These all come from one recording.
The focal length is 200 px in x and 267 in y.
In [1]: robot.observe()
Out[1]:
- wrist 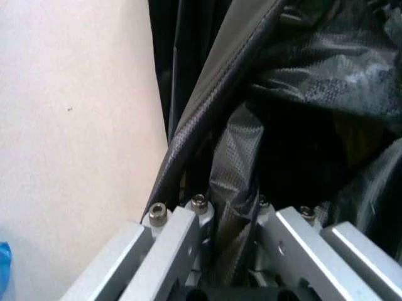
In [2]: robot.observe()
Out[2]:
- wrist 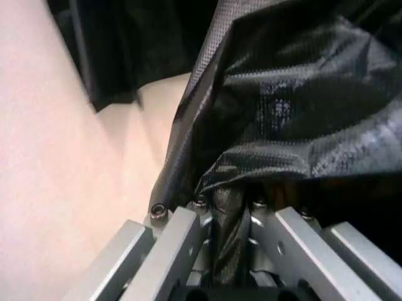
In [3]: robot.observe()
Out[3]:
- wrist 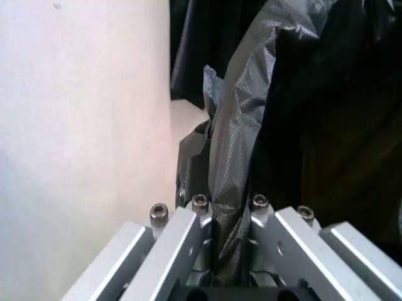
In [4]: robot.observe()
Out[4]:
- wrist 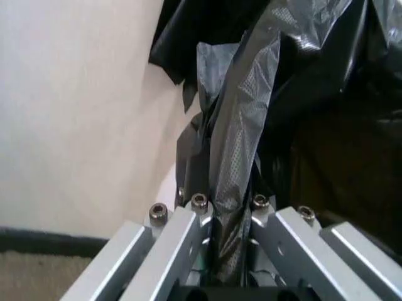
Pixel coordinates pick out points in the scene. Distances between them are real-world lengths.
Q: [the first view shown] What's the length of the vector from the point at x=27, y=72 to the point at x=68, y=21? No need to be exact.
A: About 0.09 m.
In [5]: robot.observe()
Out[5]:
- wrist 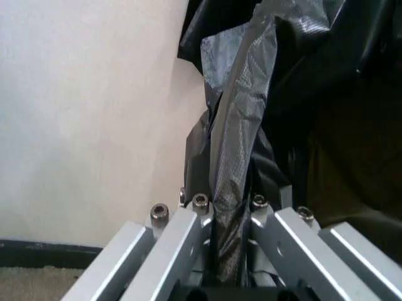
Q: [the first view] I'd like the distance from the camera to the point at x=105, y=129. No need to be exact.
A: About 0.34 m.
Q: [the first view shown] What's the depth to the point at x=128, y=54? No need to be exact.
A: About 0.34 m.
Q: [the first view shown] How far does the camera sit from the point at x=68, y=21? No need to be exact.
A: About 0.32 m.
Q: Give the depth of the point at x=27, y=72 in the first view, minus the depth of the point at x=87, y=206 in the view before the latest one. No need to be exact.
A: -0.13 m.
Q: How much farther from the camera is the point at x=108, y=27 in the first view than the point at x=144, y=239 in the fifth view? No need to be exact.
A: 0.25 m.
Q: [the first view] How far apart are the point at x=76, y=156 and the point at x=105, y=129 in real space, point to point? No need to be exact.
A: About 0.06 m.
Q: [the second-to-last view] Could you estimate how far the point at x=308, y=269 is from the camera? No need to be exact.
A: About 0.06 m.
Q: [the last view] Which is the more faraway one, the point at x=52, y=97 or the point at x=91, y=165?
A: The point at x=91, y=165.
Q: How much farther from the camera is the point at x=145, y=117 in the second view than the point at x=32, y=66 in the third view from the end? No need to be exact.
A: 0.09 m.
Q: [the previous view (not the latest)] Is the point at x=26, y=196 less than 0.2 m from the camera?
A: No.
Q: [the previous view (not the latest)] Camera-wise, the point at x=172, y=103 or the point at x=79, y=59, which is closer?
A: The point at x=79, y=59.
